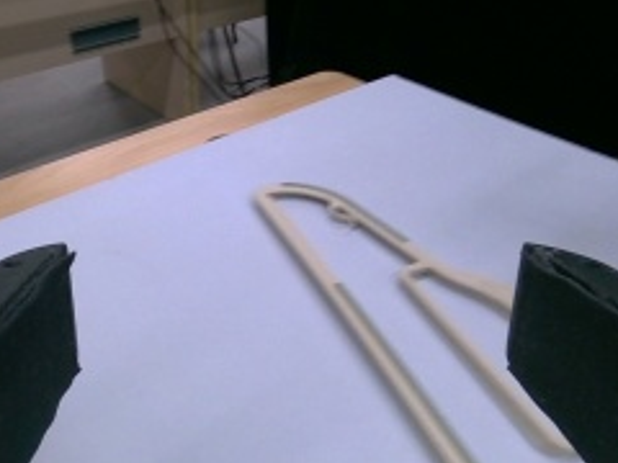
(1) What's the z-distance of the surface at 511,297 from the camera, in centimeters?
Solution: About 39.5 cm from the camera.
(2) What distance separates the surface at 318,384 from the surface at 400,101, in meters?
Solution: About 0.419 m, straight-line.
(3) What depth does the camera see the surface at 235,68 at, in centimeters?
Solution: The camera is 205.5 cm from the surface at 235,68.
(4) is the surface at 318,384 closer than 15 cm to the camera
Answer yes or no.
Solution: No
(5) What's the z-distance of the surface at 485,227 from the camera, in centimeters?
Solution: Approximately 46.7 cm.
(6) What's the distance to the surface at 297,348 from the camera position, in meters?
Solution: That's 0.344 m.
